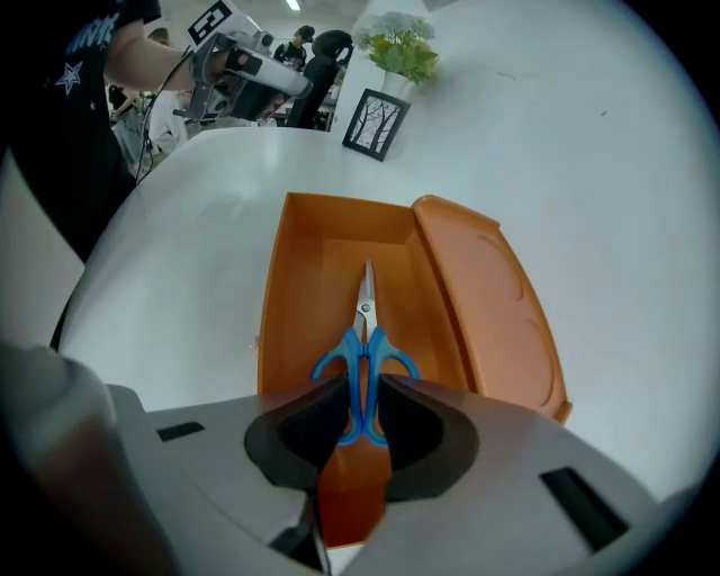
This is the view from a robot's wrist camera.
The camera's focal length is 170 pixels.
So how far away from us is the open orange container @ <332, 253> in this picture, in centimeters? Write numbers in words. Eighteen centimetres
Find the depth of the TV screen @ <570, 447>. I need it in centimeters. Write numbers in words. TV screen not visible
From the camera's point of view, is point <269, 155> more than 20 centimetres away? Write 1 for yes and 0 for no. 1
